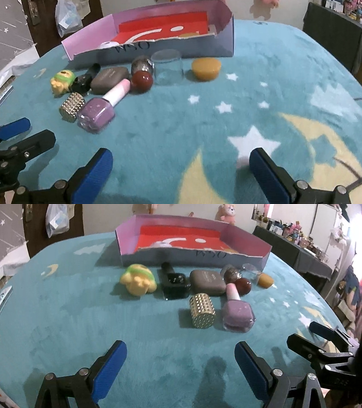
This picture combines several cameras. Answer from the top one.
* **grip width for the orange puck at (205,68):** 3.5 cm
* **the orange puck at (205,68) depth:** 19.5 cm
